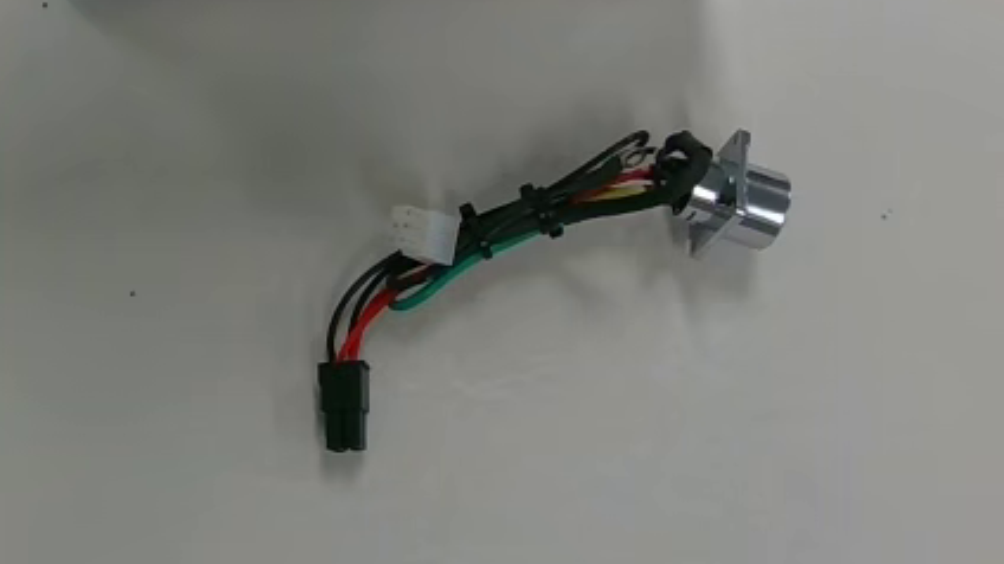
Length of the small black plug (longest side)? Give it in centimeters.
2.5cm

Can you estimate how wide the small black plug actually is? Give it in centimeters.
1.4cm

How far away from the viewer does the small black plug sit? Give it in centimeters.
27.6cm

